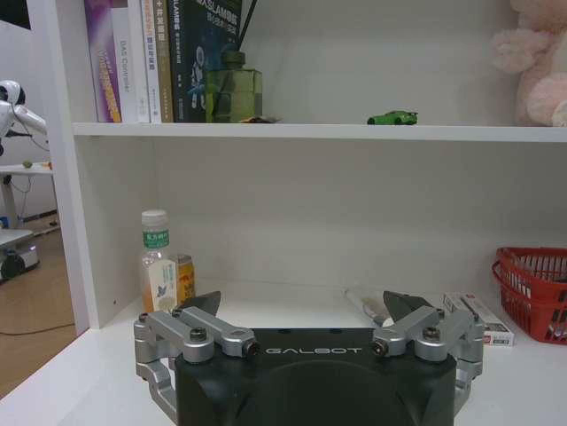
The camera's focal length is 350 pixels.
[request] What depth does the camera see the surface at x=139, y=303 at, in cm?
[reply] 68.9 centimeters
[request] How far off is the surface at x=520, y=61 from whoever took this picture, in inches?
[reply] 20.8 inches
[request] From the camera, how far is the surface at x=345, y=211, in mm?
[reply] 727 millimeters
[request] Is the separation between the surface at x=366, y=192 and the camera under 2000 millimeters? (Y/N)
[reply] Y
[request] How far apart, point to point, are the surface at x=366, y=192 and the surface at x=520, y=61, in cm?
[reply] 32.6 centimeters
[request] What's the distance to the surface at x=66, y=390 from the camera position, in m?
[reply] 0.458 meters
